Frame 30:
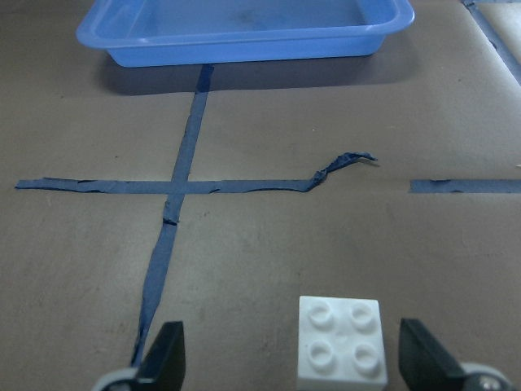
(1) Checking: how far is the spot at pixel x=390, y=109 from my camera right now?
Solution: about 10 in
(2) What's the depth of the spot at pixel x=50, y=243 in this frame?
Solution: about 8 in
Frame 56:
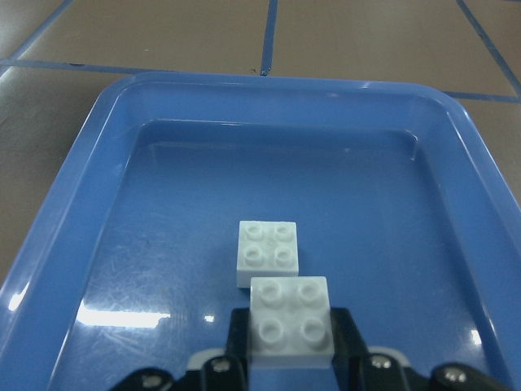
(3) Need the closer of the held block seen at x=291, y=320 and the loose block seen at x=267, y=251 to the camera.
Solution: the held block
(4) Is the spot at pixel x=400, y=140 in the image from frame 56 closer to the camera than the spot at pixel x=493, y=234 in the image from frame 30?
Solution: no
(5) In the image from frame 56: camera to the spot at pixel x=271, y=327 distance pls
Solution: about 6 in
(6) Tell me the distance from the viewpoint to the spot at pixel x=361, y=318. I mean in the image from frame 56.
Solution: about 8 in
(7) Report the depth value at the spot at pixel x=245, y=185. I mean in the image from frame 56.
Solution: about 10 in
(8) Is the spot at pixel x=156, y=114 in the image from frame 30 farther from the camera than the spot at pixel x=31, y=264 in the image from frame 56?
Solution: yes
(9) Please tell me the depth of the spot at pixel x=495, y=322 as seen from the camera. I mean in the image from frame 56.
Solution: about 8 in
